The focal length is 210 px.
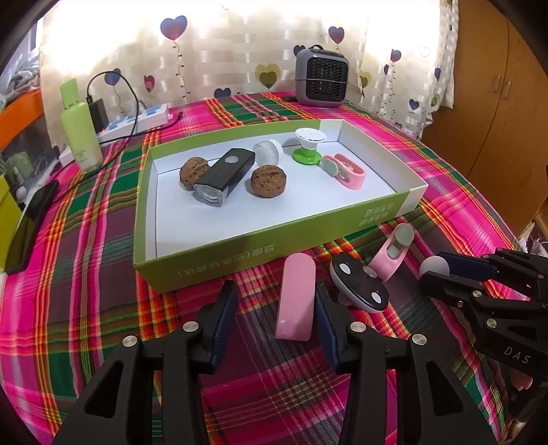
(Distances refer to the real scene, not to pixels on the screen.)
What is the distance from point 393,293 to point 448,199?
0.187 metres

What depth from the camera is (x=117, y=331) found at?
99 millimetres

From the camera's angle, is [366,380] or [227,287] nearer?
[366,380]

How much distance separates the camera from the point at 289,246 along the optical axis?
0.439ft

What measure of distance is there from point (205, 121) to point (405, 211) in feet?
1.061

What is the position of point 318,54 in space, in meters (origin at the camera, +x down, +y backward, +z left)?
(-0.346, -0.295, -0.086)

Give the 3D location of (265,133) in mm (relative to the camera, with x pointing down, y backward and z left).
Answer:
(-111, -217, 9)

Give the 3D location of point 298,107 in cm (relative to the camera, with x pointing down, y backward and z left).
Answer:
(-25.3, -37.2, -5.1)

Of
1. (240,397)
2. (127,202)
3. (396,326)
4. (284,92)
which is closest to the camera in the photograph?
(240,397)

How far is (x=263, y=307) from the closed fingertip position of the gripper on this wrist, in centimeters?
1.5

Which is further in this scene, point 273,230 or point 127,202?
point 127,202

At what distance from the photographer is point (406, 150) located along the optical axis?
28.4cm

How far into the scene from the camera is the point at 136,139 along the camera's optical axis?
0.275m

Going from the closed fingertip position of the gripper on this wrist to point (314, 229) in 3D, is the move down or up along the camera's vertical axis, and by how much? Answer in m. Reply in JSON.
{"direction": "up", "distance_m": 0.037}

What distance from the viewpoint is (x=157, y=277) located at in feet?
0.344

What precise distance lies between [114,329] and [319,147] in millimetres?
279

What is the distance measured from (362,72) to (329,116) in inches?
15.60

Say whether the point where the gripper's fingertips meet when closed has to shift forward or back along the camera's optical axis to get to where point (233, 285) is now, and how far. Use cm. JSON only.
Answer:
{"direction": "back", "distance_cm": 2.1}

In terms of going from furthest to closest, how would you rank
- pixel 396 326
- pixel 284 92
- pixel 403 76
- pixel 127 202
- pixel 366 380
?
1. pixel 403 76
2. pixel 284 92
3. pixel 127 202
4. pixel 396 326
5. pixel 366 380

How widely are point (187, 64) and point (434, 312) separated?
598 mm

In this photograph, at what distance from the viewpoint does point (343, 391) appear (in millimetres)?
88

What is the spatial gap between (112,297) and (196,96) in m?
0.489

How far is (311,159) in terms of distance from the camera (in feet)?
0.712

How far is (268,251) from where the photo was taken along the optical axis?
128mm

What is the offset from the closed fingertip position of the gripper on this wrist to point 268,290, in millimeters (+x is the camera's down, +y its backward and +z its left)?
(1, 3, 3)

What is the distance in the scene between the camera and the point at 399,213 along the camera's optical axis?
0.171m

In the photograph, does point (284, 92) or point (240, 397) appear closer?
point (240, 397)
